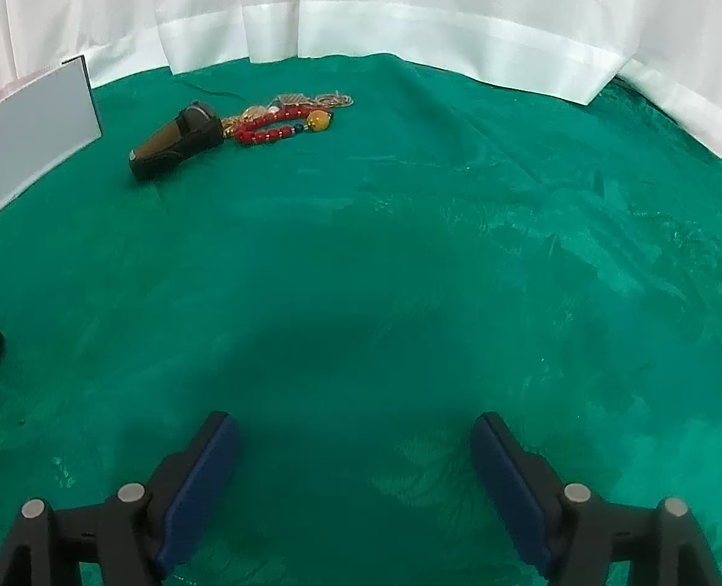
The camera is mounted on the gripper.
Operator: Q: distance between pixel (149, 369) and pixel (580, 249) in inches? Round it.
Robot: 8
Operator: I'd like the distance from the camera to pixel (580, 249). (Unit: inches) Round it.
Robot: 7
Operator: I want to know how far pixel (149, 369) is from the camera. (Unit: inches) Round it.
Robot: 5
